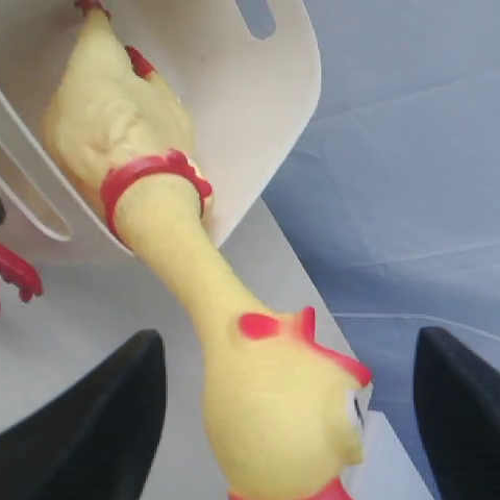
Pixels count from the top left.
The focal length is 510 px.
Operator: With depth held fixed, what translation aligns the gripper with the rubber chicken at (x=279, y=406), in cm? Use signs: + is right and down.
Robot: -0.3, +3.4
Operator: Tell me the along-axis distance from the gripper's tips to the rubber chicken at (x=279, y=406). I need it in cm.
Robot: 2.7
